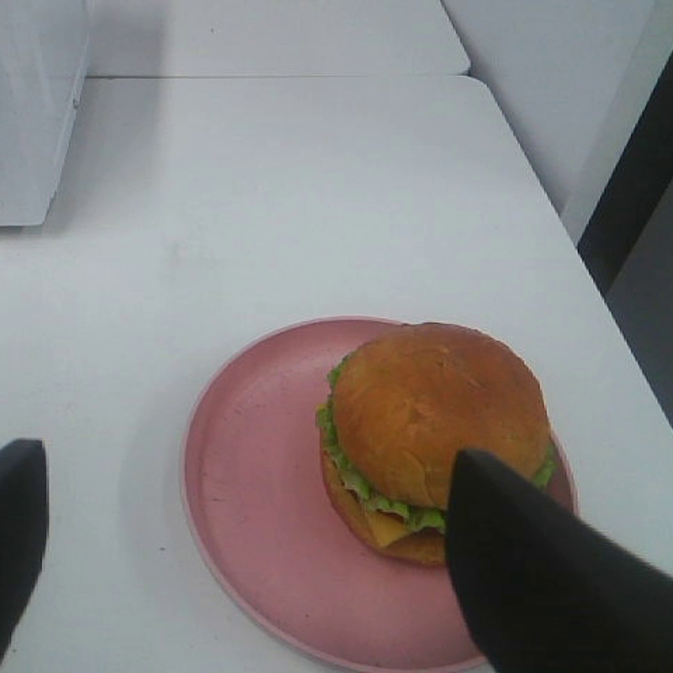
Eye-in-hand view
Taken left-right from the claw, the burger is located 8.2 centimeters to the right.
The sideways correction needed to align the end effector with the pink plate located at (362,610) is 5.5 centimeters to the right.
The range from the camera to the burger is 31.8 centimeters.
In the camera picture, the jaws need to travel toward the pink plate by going down.
